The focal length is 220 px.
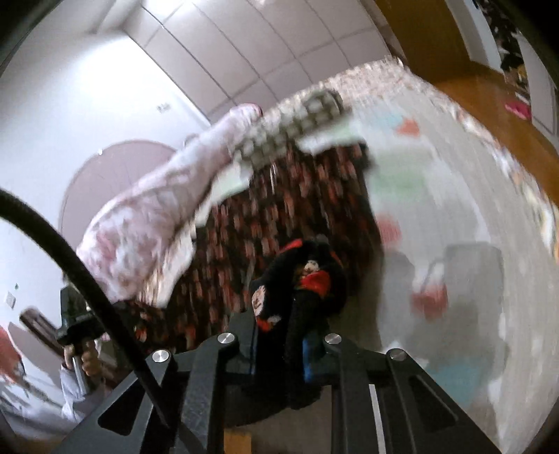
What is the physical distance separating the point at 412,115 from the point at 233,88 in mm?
2139

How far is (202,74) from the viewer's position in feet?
5.668

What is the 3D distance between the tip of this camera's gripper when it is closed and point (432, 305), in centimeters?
17.8

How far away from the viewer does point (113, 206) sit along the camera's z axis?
0.634 metres

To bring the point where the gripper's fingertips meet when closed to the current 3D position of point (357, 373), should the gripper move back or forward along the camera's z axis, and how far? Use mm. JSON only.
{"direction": "back", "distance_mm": 72}

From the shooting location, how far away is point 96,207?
122.9 centimetres

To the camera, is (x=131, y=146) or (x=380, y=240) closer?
(x=380, y=240)

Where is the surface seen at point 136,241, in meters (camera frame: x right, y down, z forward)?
(-0.516, 0.004, 0.675)

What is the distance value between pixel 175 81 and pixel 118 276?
2395 mm

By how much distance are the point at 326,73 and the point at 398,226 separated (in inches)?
81.35

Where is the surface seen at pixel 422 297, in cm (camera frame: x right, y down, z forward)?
(16.2, 6.2, 19.2)

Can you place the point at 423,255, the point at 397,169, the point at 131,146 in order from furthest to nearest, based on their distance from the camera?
the point at 131,146 → the point at 397,169 → the point at 423,255

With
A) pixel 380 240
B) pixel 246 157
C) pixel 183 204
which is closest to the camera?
pixel 380 240

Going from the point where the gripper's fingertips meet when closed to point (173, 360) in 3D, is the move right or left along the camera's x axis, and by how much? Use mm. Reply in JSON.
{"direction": "left", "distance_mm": 41}

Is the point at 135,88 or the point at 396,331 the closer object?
the point at 396,331

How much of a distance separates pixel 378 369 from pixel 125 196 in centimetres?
86.4

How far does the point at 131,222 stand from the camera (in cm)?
65.4

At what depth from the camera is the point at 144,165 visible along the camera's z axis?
1.517 metres

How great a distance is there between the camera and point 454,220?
0.685 feet

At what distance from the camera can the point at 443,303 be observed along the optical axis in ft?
0.559

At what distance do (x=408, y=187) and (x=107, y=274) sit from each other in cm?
93.1

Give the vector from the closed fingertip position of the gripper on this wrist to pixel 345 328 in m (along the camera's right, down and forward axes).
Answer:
(0.081, 0.067, 0.100)

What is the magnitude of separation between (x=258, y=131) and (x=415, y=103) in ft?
1.716

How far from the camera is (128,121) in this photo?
4.598 ft

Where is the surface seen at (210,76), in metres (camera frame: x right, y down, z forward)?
(-0.711, -1.790, 1.747)

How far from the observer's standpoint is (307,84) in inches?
66.94
